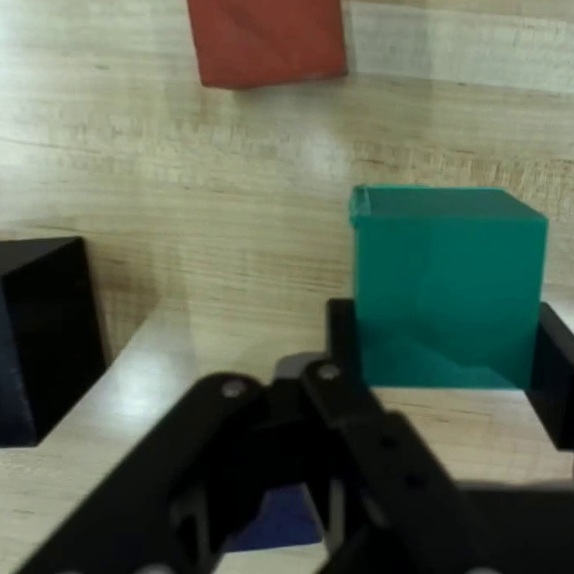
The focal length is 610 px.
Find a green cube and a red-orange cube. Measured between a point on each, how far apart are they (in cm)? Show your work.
Green cube: at (449, 295), depth ≈ 15.1 cm
Red-orange cube: at (267, 32), depth ≈ 19.0 cm
Difference in the image plane ≈ 9.4 cm
Depth difference = 19.0 − 15.1 = 3.9 cm
Total distance = √(difference in the image plane² + depth difference²) = √(9.4² + 3.9²) = 10.2 cm
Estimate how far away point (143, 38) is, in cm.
25.0
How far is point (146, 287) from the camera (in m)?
0.280
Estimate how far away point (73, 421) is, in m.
0.300
